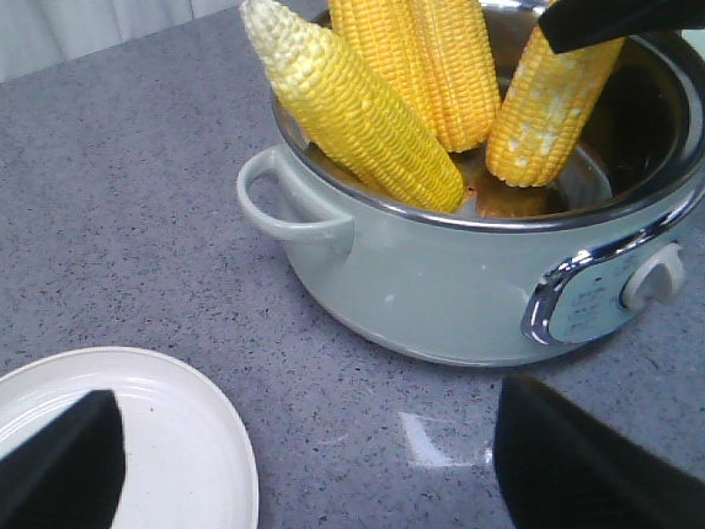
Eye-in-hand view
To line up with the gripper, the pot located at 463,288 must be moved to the left in this image.
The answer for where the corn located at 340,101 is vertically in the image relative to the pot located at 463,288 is up.
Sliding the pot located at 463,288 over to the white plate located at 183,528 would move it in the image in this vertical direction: down.
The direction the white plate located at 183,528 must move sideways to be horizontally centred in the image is right.
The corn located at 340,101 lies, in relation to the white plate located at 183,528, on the right side of it in the image.
